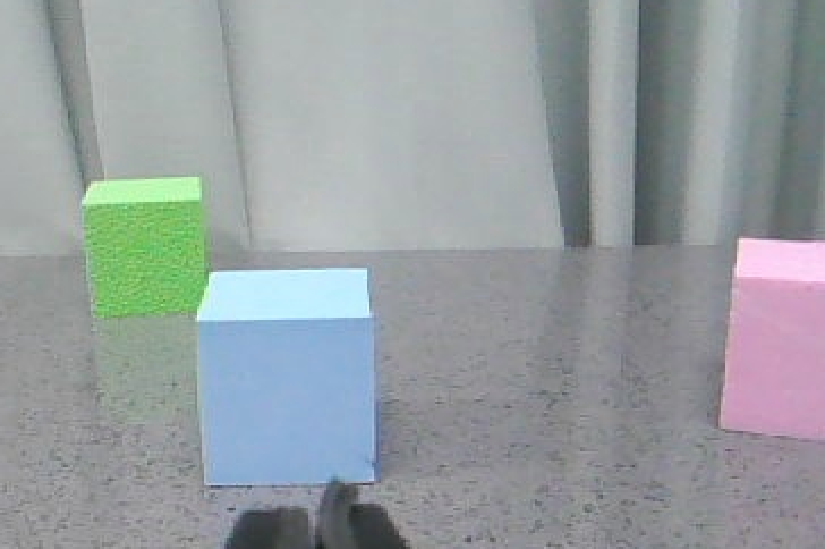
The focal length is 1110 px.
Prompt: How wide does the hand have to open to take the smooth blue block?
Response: approximately 0.059 m

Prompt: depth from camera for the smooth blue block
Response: approximately 0.373 m

